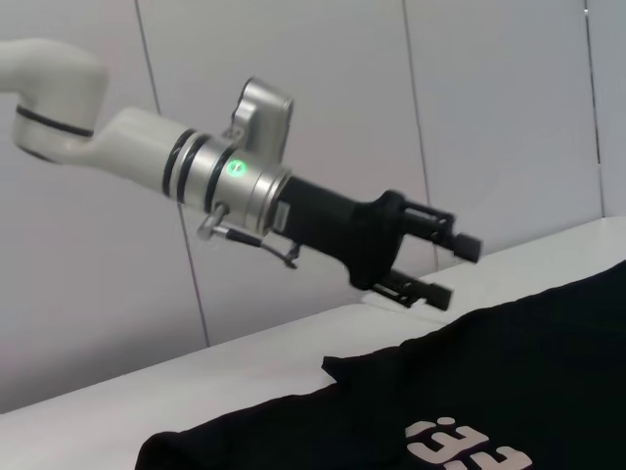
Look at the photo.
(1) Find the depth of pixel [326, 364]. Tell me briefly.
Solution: Roughly 0.59m.
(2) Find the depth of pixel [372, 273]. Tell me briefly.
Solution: Roughly 0.46m.
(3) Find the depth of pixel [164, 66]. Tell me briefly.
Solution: Roughly 0.77m.
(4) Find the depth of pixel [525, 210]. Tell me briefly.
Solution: Roughly 1.07m.
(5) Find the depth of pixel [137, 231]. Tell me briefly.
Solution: Roughly 0.77m.
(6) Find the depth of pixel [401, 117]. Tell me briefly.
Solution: Roughly 0.94m.
